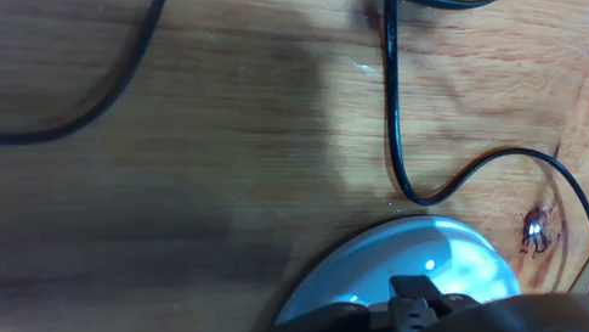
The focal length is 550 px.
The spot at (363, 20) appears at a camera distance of 21.5 cm.
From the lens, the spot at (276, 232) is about 23.3 cm away.
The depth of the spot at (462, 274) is 25.5 cm.
